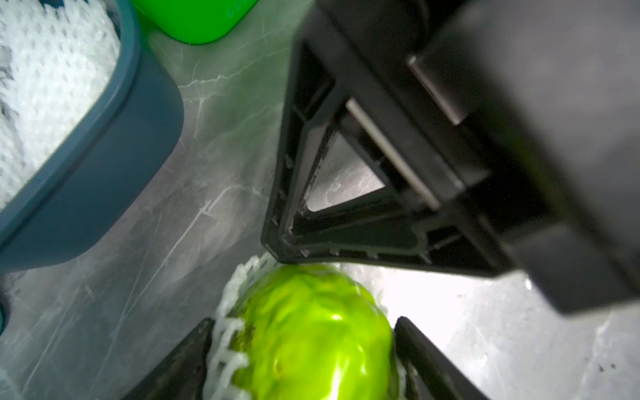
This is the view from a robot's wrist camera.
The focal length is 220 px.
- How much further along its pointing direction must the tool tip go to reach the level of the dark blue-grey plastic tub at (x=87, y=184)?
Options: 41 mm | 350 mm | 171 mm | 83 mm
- 41 mm
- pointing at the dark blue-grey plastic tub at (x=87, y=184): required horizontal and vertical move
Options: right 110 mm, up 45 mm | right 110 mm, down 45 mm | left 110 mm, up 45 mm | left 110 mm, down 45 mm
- left 110 mm, up 45 mm
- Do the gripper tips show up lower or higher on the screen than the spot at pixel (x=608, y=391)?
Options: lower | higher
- higher
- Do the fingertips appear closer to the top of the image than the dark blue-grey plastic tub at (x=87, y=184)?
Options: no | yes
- no
